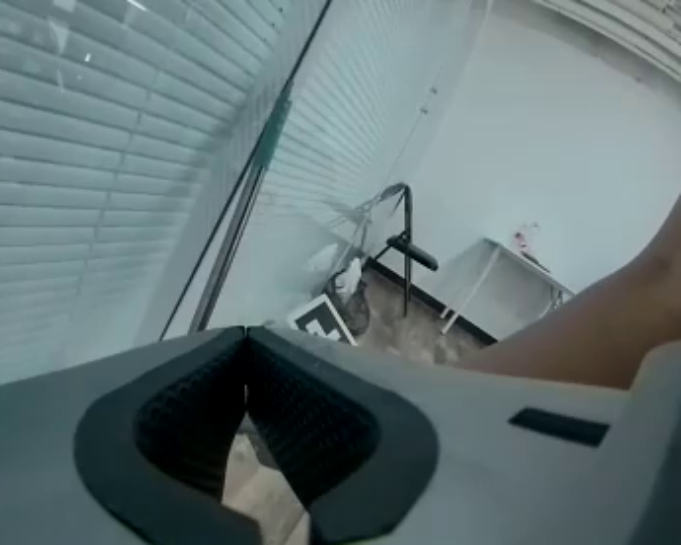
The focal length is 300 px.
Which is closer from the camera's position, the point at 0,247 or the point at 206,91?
the point at 0,247

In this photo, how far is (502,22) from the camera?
1977 mm

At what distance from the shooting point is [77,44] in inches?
4.18

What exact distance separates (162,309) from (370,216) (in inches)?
50.39

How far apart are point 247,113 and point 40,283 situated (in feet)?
1.003

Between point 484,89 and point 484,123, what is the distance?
0.275 m

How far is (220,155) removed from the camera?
0.319 metres

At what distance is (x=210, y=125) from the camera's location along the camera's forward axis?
0.273 metres

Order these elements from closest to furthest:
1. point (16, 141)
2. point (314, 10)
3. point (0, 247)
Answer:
point (16, 141) < point (0, 247) < point (314, 10)

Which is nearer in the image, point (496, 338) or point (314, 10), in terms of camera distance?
point (314, 10)

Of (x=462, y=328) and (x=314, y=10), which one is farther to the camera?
(x=462, y=328)

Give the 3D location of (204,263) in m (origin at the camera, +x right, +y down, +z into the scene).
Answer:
(-0.202, -0.007, 0.424)

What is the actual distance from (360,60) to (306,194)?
30.1cm

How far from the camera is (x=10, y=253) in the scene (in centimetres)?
15.7

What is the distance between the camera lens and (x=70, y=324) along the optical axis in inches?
10.81

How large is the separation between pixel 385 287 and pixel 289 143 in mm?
2196

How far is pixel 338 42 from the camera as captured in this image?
375 mm

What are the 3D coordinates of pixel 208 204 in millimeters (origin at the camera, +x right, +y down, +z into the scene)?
(-172, -86, 361)

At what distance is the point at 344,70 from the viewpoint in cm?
44.6

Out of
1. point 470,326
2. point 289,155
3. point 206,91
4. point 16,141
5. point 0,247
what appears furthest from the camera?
point 470,326

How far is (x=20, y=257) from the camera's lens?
0.168 m

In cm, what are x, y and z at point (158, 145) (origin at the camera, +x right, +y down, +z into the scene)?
(-17.1, -11.8, 23.0)

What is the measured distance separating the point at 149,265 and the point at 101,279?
0.225 feet
